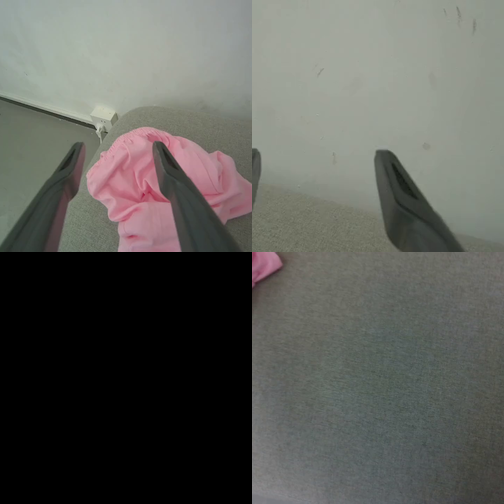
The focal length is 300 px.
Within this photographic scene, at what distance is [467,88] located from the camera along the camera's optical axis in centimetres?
38.1

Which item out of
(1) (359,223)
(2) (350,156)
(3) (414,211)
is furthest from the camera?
(2) (350,156)

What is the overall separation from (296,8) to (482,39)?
0.231m

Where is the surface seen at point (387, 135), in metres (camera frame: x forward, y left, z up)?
(0.424, -0.011, -0.013)

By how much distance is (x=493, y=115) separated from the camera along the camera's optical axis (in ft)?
1.273

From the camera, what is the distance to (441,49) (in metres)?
0.370

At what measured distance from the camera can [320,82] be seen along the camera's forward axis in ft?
1.363

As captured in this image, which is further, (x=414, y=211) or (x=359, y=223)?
(x=359, y=223)

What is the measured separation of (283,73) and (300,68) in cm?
2.9

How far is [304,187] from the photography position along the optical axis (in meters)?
0.488

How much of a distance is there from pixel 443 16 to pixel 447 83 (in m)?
0.080

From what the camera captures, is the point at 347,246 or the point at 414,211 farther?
the point at 347,246

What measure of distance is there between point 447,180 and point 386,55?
18.8 centimetres

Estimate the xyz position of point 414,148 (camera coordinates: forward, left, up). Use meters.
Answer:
(0.424, -0.048, -0.030)

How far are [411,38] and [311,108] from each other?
0.170 metres

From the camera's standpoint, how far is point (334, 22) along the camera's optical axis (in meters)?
0.381

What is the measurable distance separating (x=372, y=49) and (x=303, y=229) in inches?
9.16

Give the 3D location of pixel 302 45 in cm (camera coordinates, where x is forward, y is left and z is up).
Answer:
(40.1, 10.5, 11.2)

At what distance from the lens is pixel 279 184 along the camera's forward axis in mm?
497

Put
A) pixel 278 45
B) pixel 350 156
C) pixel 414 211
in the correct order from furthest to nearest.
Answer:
pixel 350 156, pixel 278 45, pixel 414 211

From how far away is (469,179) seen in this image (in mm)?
424

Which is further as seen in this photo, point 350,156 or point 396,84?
point 350,156

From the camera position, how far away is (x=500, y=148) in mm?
401
